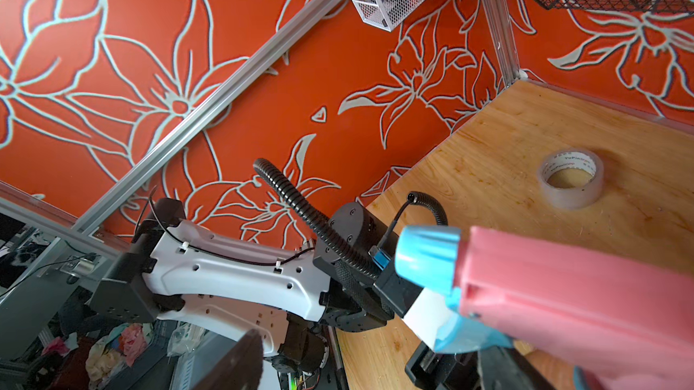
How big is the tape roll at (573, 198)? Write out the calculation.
Actual size ≈ 10.3 cm
Edges: (570, 149), (570, 209)
Apparent size = 209 - 149 = 60 px
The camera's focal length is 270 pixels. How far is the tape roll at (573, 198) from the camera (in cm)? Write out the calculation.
Distance from the camera = focal length × actual size / apparent size = 270 × 10.3 / 60 = 46.4 cm
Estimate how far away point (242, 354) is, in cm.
8.2
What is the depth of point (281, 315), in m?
0.451
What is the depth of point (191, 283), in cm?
29.5
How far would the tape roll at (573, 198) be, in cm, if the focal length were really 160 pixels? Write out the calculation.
Distance from the camera = focal length × actual size / apparent size = 160 × 10.3 / 60 = 27.5 cm
